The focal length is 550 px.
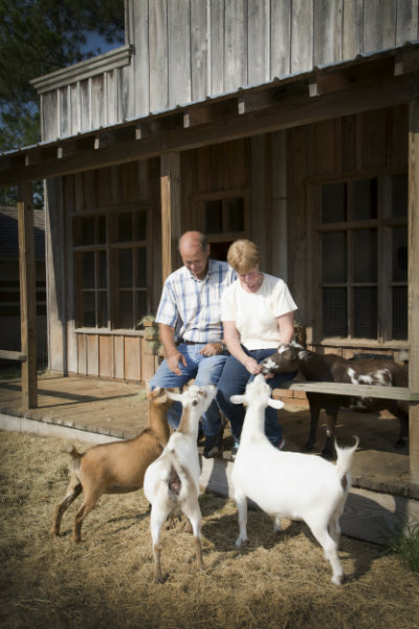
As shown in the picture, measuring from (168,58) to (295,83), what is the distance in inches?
163

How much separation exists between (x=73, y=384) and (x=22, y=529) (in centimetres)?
419

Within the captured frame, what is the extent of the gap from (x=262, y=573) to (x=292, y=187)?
4370 millimetres

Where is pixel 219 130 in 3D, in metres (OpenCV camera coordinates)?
(0.08, -1.56, 4.68)

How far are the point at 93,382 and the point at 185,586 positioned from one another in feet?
17.7

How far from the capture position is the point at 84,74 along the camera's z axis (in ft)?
28.1

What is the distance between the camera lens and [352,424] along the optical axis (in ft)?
18.2

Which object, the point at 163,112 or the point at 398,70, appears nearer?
the point at 398,70

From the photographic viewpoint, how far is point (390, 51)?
339cm

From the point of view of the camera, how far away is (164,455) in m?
3.43

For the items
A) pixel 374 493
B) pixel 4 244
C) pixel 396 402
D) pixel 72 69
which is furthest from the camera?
pixel 4 244

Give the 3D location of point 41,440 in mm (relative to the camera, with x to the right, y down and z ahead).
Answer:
(-1869, 1403, 6148)

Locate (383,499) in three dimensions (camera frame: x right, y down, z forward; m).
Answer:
(1.17, 1.24, 3.72)

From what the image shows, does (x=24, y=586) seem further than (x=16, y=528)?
No

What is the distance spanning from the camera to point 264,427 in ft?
12.7

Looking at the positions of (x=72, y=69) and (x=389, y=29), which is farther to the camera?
(x=72, y=69)

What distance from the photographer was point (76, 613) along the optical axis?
2.97m

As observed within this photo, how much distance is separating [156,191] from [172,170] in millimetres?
2715

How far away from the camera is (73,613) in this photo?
117 inches

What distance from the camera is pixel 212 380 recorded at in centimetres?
434

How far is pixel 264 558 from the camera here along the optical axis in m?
3.51

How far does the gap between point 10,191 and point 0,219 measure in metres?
6.02

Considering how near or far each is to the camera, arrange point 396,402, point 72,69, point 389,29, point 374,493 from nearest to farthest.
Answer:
point 374,493
point 396,402
point 389,29
point 72,69
